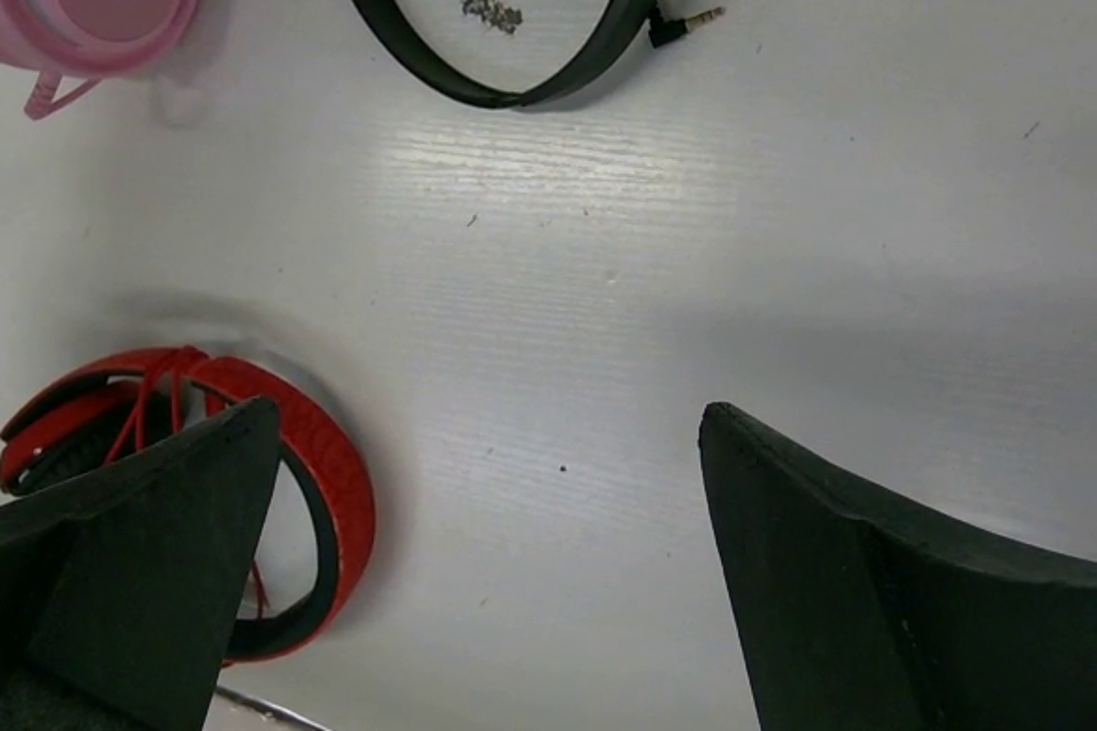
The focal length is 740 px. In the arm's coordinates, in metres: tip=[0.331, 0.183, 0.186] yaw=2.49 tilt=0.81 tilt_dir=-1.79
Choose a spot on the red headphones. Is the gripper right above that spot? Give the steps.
Red headphones: at (114, 406)
Where the gripper would land: (672, 311)
Error right in the image ≈ -0.264 m
Error up in the image ≈ -0.055 m
Image right, in the arm's axes = (cos(yaw), sin(yaw)) = (cos(2.49), sin(2.49)) = (-0.795, 0.606)
Image up, in the arm's axes = (-sin(yaw), cos(yaw)) = (-0.606, -0.795)
Move = error right * image right + error up * image up = -0.264 * (-0.795, 0.606) + (-0.055) * (-0.606, -0.795) = (0.243, -0.116) m
Target = tip + move = (0.331, 0.183) + (0.243, -0.116) = (0.574, 0.067) m
Distance to move = sqrt(0.243^2 + (-0.116)^2) = 0.269 m
Lined up (within 0.02 m)? 0.269 >= 0.02, so no
